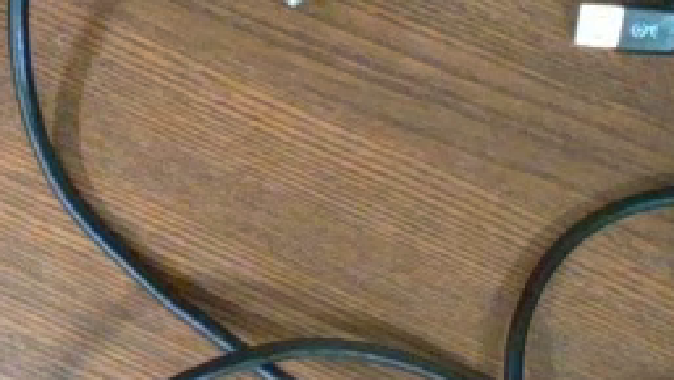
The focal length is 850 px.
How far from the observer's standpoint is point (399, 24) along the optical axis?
261mm

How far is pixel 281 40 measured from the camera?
0.260 m

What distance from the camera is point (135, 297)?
0.250m

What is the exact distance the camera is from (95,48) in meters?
0.258

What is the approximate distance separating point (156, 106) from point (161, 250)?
0.043m

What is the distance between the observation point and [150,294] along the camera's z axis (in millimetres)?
248

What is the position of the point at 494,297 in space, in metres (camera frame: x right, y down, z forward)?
(0.047, 0.032, 0.252)

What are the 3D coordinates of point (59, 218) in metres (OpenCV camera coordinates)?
(-0.082, 0.009, 0.252)

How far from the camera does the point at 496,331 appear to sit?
251mm

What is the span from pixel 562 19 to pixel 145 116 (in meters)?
0.130

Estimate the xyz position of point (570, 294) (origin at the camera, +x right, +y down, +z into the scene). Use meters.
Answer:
(0.070, 0.032, 0.253)

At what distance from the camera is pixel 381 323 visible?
25.1 centimetres

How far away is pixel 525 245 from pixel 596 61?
2.39 inches

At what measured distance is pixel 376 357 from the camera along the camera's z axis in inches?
9.73

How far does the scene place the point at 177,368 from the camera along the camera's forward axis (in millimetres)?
248

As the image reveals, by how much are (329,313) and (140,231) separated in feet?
0.199

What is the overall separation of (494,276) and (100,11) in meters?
0.142

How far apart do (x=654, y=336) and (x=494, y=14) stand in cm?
10.9
